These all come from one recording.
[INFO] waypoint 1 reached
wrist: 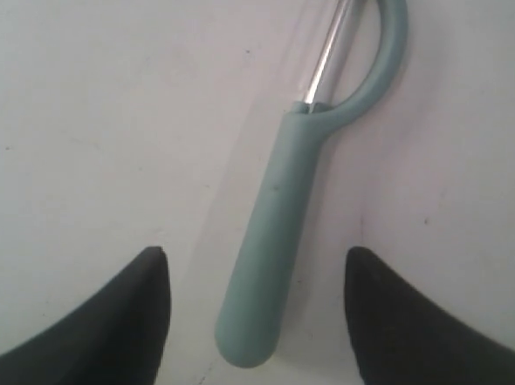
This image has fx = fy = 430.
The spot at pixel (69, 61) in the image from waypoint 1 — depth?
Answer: approx. 15.5 cm
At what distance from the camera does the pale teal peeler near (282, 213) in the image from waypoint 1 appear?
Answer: approx. 15.8 cm
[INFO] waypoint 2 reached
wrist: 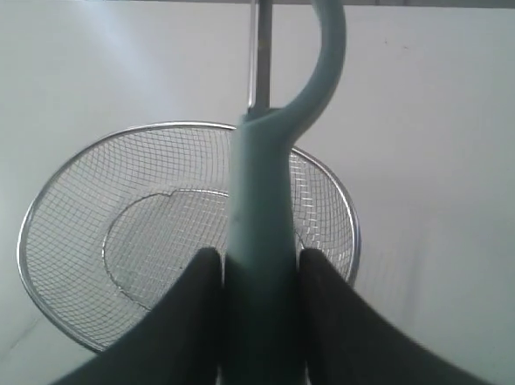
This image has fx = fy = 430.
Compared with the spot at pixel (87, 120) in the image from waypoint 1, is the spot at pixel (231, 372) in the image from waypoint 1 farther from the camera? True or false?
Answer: true
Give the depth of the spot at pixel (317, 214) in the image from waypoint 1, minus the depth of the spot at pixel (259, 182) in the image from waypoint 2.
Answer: 6.6 cm
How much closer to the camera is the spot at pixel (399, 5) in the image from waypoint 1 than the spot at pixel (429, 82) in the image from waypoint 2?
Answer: 29.6 cm
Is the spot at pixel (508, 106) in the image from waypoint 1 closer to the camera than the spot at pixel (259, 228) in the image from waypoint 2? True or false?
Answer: false
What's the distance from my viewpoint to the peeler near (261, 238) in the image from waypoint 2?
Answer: approx. 10.3 cm
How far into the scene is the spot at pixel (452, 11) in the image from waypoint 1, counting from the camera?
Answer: approx. 16.1 cm
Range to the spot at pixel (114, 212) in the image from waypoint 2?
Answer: approx. 45.5 cm
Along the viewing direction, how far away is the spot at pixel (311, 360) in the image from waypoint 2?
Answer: approx. 9.6 cm
